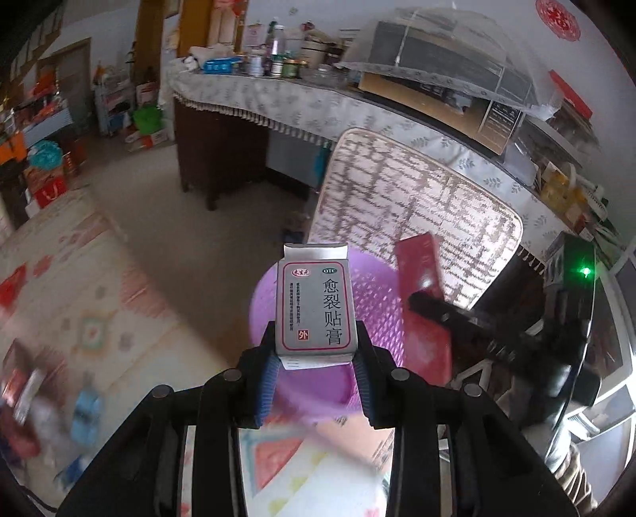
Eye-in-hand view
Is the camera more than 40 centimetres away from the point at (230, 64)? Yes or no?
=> yes
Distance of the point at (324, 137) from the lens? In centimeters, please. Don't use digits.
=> seventy-six centimetres
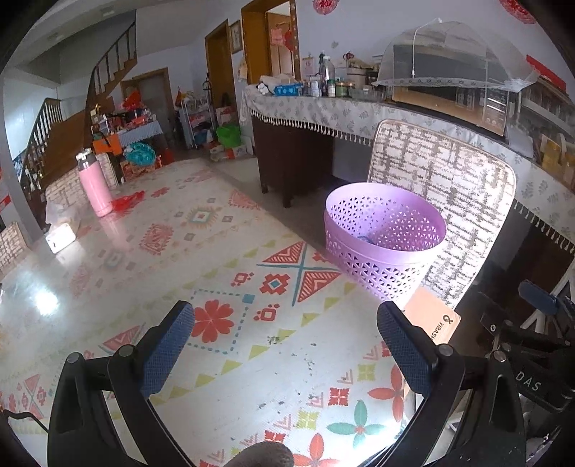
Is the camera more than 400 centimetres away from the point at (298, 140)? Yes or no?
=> no
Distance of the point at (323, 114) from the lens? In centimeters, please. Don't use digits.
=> one hundred one centimetres
